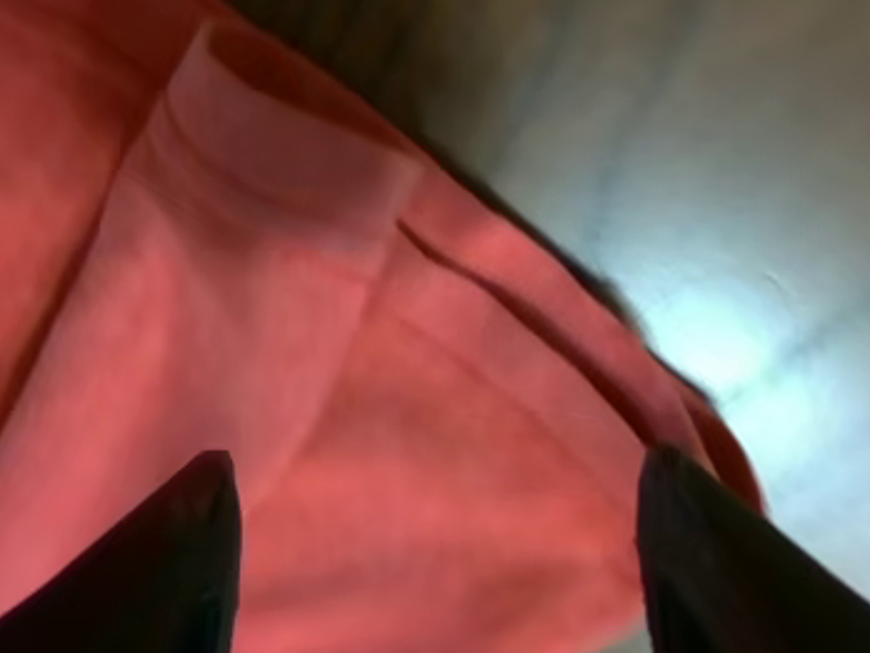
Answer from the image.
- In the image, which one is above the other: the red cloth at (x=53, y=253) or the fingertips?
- The red cloth at (x=53, y=253) appears above the fingertips in the image.
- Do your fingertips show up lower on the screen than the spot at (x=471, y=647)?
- No.
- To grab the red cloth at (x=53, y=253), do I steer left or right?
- It's left for the red cloth at (x=53, y=253).
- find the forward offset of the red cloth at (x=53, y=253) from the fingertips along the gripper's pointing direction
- 4.8 cm in the pointing direction.
